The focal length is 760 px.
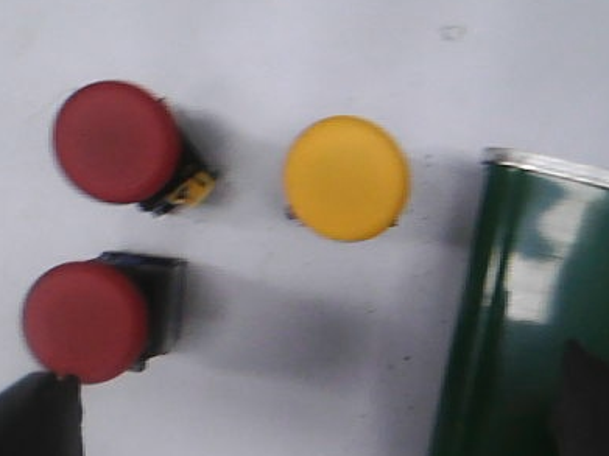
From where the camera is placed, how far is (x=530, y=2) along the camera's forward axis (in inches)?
11.79

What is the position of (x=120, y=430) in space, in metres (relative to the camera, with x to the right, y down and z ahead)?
(-0.074, 0.082, 0.310)

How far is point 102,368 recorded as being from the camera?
0.765 feet

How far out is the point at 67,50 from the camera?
311 millimetres

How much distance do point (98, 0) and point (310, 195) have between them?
0.142 metres

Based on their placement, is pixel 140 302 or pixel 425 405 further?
pixel 425 405

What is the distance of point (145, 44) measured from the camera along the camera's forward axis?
1.015ft

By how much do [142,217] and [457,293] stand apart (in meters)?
0.130

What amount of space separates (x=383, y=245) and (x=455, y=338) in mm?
71

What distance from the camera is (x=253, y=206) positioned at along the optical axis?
306 millimetres

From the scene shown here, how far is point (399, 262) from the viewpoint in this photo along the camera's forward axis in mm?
302

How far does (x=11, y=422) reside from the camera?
0.300ft

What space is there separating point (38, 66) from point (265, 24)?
3.67 inches

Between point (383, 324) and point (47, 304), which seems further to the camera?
point (383, 324)

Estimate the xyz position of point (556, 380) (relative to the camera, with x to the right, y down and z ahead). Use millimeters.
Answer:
(76, 46, 230)

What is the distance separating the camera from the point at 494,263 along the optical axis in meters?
0.233

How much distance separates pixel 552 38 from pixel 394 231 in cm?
9.6

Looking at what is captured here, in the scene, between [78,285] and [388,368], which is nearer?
[78,285]

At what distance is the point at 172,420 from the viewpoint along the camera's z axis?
0.308 metres

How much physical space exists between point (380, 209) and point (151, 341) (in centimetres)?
9.7

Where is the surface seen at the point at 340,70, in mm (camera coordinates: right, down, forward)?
(14, -62, 304)
